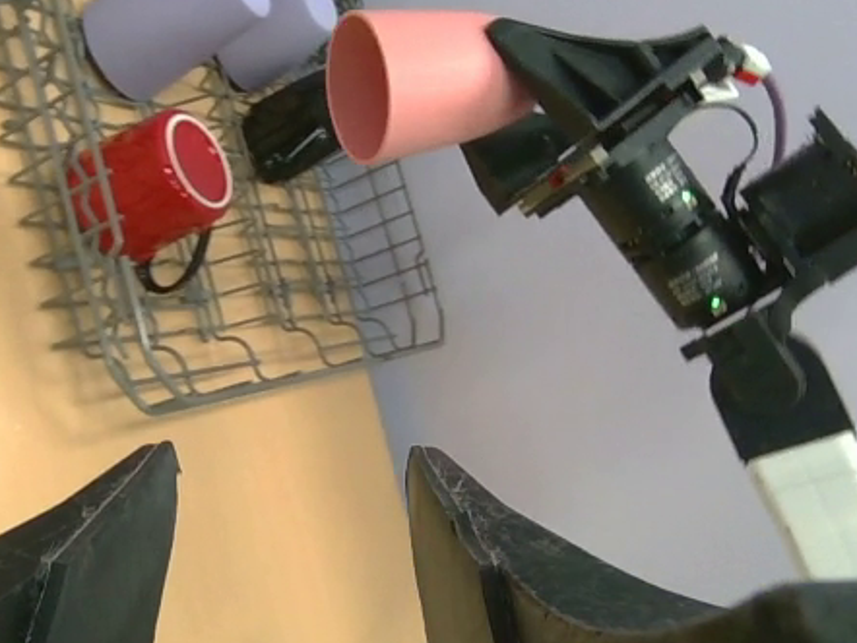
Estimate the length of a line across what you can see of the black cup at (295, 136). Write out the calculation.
Physical size ≈ 8.1 cm
Endpoints: (273, 91), (311, 167)
Apparent size = √((311 − 273)² + (167 − 91)²) = 85 px
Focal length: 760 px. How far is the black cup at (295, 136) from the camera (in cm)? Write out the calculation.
Depth = focal length × physical size ÷ apparent size = 760 × 8.1 ÷ 85 = 72.4 cm
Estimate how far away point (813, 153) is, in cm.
38.8
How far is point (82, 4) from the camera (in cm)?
60.8
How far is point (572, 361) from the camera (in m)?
0.770
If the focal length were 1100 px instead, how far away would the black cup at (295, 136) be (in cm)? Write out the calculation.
Depth = focal length × physical size ÷ apparent size = 1100 × 8.1 ÷ 85 = 104.8 cm
